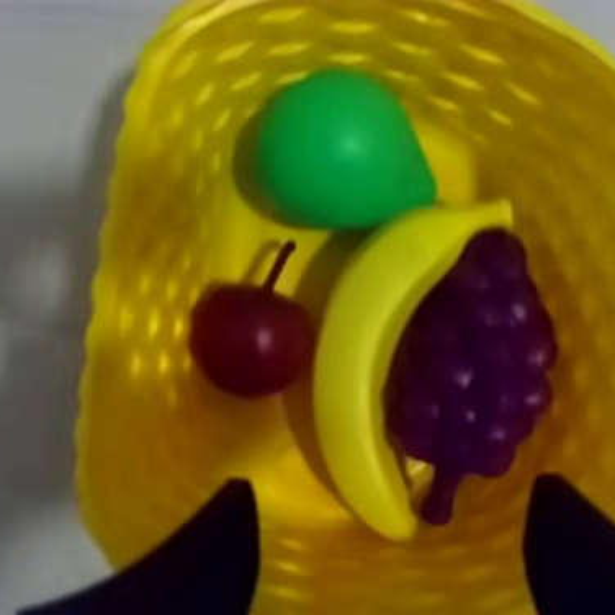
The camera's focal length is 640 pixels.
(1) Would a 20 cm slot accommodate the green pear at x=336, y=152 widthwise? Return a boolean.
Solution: true
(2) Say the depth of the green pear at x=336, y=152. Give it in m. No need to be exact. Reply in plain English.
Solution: The depth of the green pear at x=336, y=152 is 0.25 m.
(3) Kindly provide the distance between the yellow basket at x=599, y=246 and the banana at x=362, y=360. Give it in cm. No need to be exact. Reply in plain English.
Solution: A string stretched from the yellow basket at x=599, y=246 to the banana at x=362, y=360 would measure 11 cm.
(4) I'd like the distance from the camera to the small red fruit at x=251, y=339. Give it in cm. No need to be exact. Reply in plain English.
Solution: In camera coordinates, the small red fruit at x=251, y=339 has a depth of 25 cm.
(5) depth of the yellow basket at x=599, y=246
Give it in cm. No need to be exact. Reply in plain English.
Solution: The yellow basket at x=599, y=246 is at a depth of 24 cm.
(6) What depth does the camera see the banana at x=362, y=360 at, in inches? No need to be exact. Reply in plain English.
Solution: Looking through the camera, the banana at x=362, y=360 is about 10 in away.
